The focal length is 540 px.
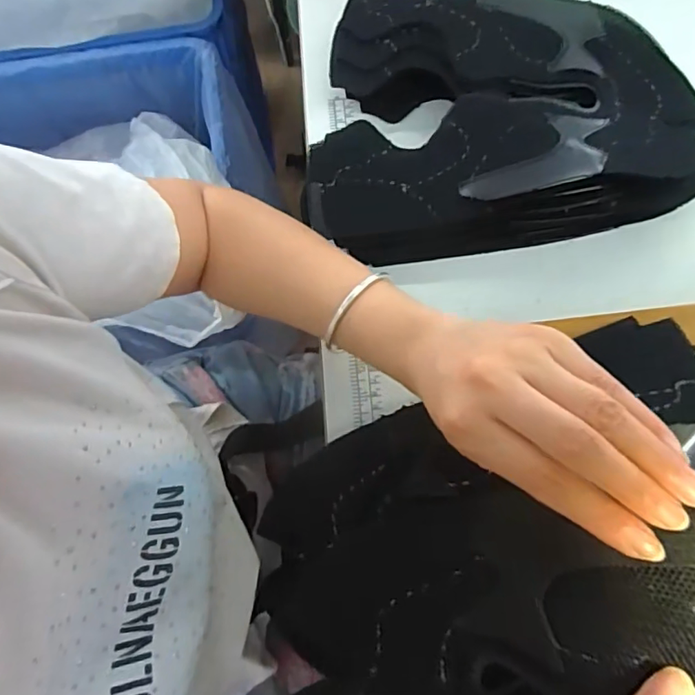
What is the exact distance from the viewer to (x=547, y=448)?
0.737ft

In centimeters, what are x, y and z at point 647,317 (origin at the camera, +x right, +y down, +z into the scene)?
(23.1, -2.5, 41.2)

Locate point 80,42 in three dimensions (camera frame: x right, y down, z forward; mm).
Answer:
(-402, -463, 768)

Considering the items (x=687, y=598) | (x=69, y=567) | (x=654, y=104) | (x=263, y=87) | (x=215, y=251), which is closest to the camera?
(x=687, y=598)

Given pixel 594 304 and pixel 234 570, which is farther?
pixel 594 304

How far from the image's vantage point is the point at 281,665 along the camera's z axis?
563 millimetres

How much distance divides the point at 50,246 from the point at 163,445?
122 mm

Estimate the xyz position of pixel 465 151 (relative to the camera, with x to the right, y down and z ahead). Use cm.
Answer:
(9.5, -15.8, 41.5)

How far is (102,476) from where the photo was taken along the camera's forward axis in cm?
26.4

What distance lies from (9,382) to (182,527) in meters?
0.126

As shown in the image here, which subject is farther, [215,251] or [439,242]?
[439,242]

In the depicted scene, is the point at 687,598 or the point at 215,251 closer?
the point at 687,598

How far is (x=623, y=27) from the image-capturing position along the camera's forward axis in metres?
0.425

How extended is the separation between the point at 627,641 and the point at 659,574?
1.14 inches

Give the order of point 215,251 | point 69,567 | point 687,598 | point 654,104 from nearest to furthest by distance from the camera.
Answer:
point 687,598
point 69,567
point 215,251
point 654,104

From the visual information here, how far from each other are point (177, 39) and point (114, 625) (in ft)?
2.611

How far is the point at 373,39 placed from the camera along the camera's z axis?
46.1 cm

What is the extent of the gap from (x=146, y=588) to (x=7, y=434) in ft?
0.387

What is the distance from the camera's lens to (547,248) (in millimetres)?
460

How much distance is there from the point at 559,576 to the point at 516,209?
0.262 m

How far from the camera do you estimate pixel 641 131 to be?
15.79 inches

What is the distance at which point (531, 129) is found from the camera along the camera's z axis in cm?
40.1

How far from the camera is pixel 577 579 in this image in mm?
237
